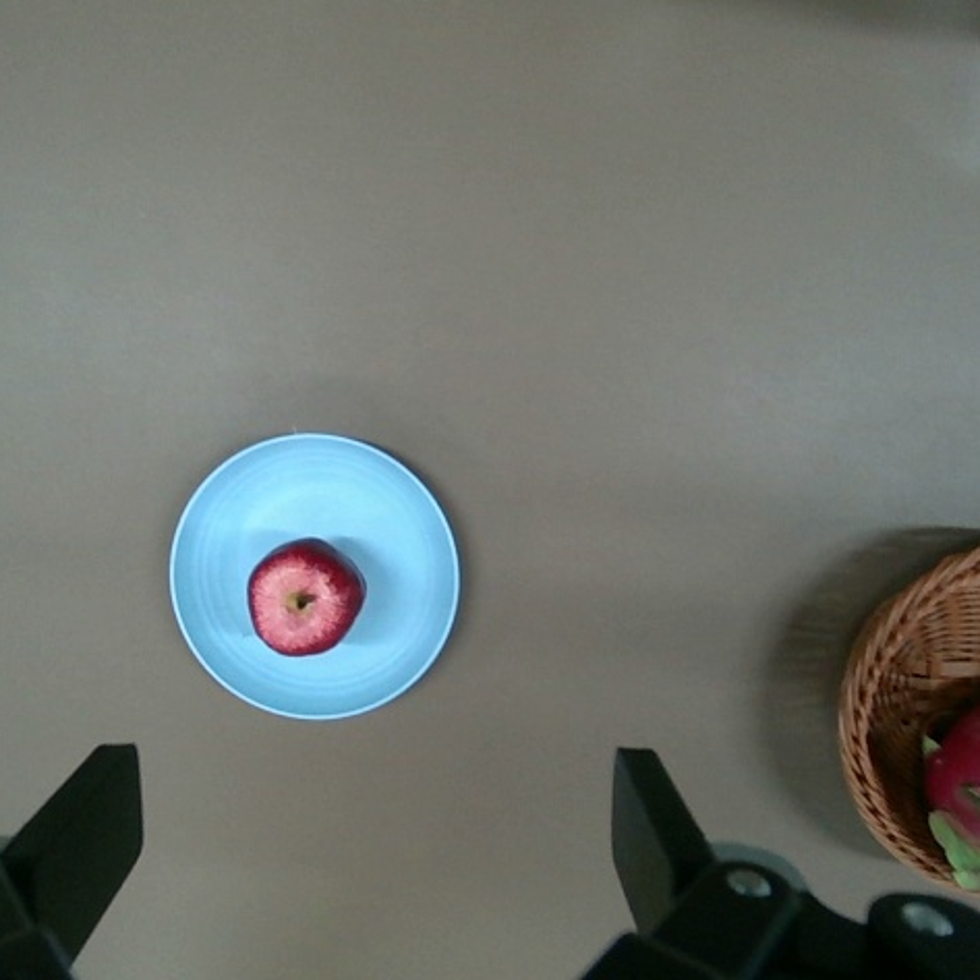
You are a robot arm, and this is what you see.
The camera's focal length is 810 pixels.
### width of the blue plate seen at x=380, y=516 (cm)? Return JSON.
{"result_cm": 20.0}

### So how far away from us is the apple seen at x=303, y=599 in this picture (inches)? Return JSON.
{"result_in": 19.5}

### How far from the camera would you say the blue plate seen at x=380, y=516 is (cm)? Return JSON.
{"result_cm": 56.3}

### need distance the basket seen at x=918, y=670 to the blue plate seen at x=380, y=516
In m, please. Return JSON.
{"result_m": 0.393}

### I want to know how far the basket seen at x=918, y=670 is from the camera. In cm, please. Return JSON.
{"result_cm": 55.8}

